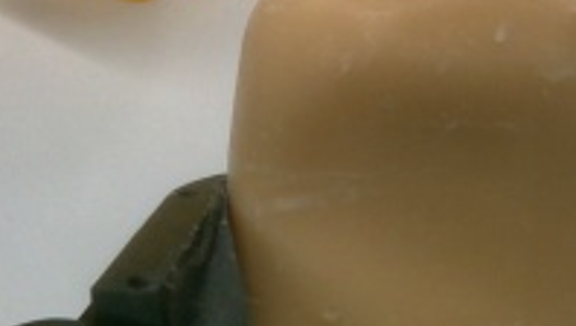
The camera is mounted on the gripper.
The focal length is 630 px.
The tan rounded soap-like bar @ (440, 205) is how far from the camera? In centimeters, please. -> approx. 7.5 centimeters
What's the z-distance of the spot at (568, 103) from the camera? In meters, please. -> approx. 0.071 meters
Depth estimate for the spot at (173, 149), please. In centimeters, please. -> approx. 20.7 centimeters
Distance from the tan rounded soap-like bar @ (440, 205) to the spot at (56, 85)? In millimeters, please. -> approx. 182 millimeters
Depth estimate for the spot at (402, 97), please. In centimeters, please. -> approx. 7.3 centimeters
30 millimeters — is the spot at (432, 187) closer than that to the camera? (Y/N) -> N
